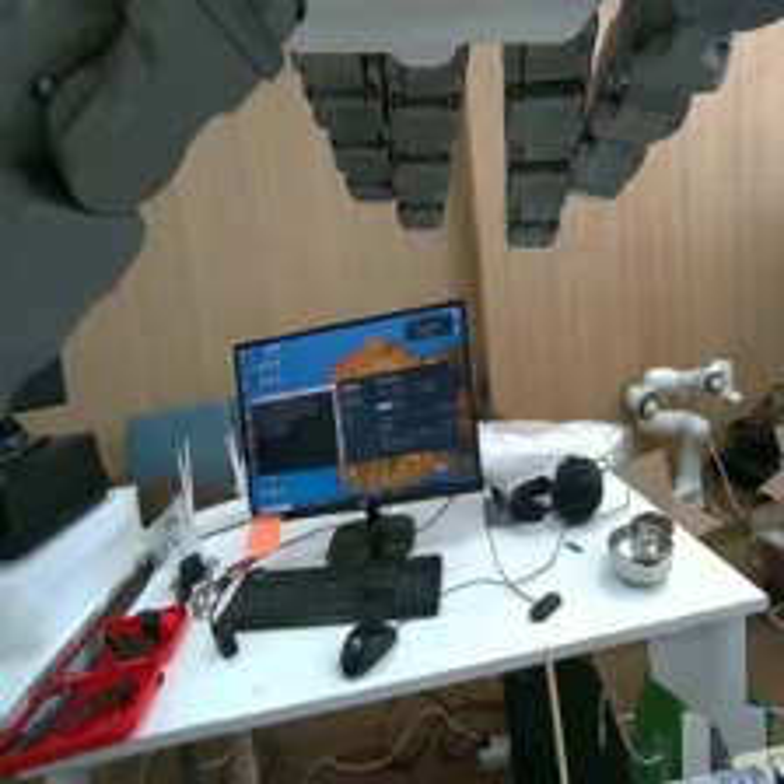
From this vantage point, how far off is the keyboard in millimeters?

937 millimetres.

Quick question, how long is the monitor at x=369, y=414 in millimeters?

542 millimetres.

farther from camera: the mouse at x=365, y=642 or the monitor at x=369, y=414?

The monitor.

